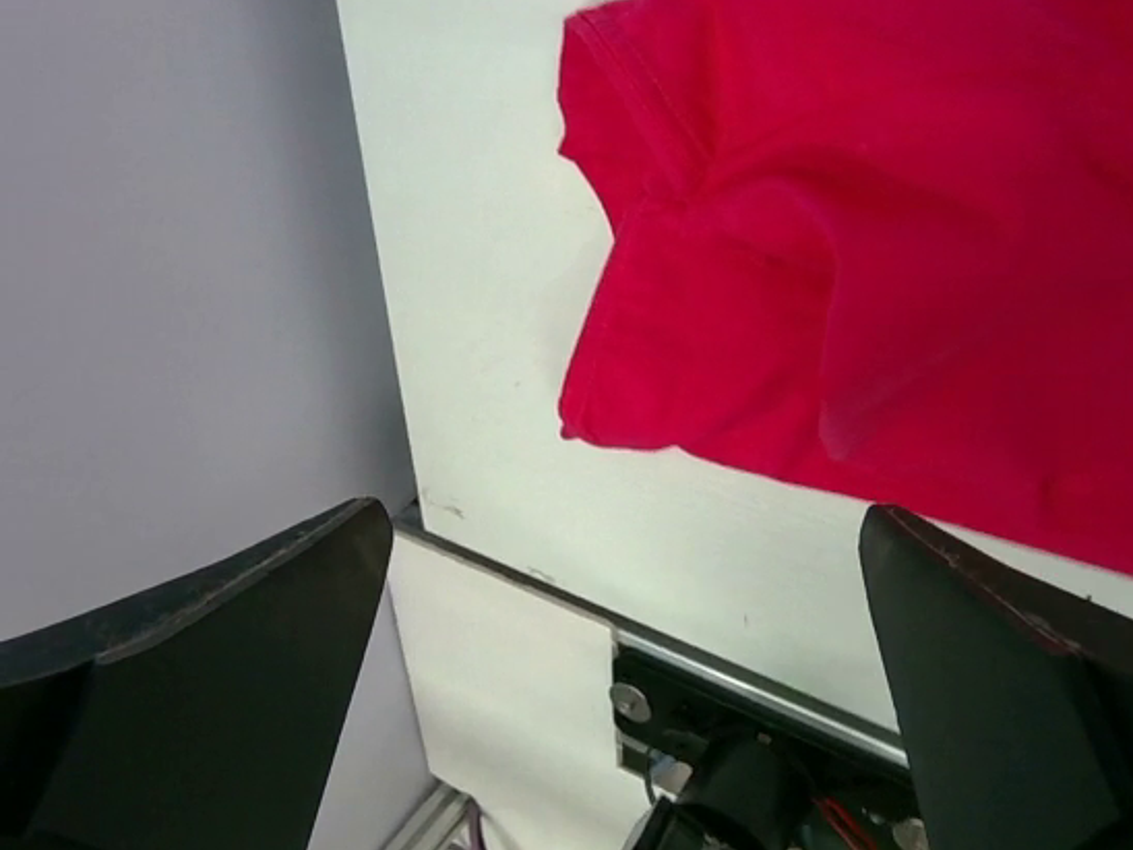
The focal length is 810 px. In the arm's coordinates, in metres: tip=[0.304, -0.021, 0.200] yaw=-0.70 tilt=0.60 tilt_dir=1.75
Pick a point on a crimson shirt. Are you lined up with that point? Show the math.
Crimson shirt: at (993, 222)
Where the gripper would land if lowered straight down: (876, 247)
Offset right in the image ≈ 0.037 m
Offset up in the image ≈ 0.015 m
Image right, in the arm's axes = (cos(yaw), sin(yaw)) = (cos(-0.70), sin(-0.70)) = (0.765, -0.644)
Image up, in the arm's axes = (-sin(yaw), cos(yaw)) = (0.644, 0.765)
Move = offset right · image right + offset up · image up = 0.037 · (0.765, -0.644) + 0.015 · (0.644, 0.765) = (0.038, -0.012) m
Goal = tip + move = (0.304, -0.021) + (0.038, -0.012) = (0.342, -0.033) m
Length of the move = √(0.038² + (-0.012)²) = 0.040 m
Lined up (within 0.02 m)? 0.040 ≥ 0.02, so no
